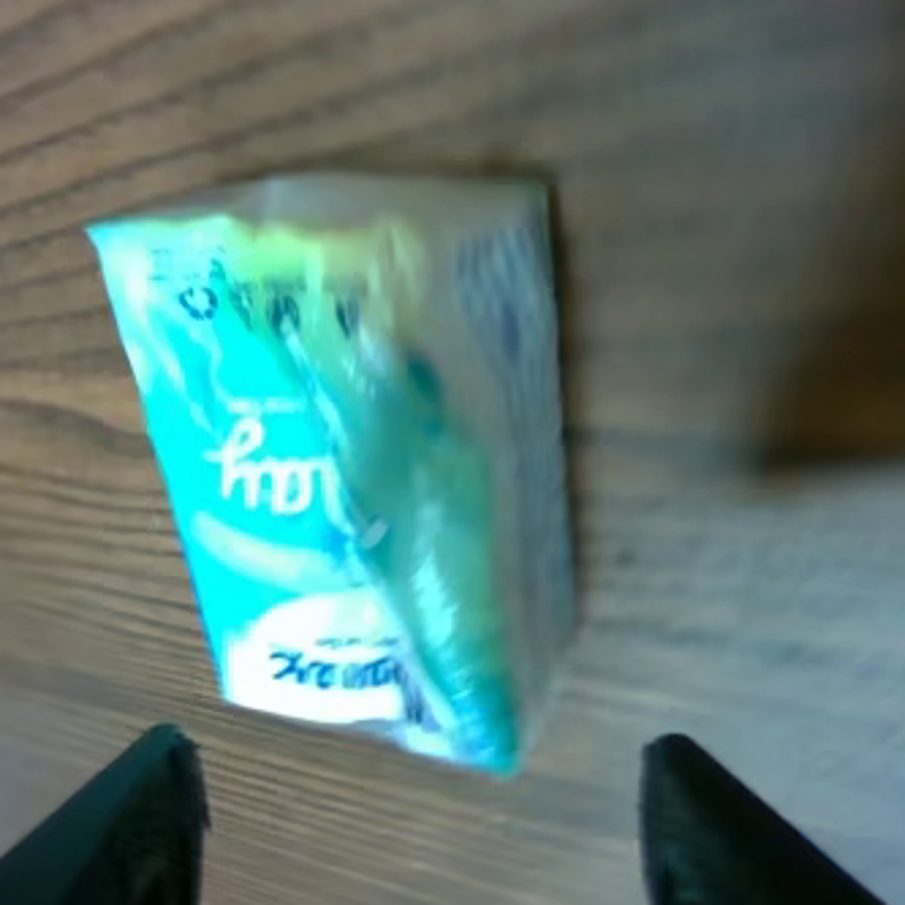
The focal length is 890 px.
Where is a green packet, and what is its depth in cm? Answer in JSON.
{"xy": [332, 297], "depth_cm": 8.7}
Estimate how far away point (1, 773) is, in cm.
23.5
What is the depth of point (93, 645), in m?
0.189
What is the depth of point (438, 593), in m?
0.097
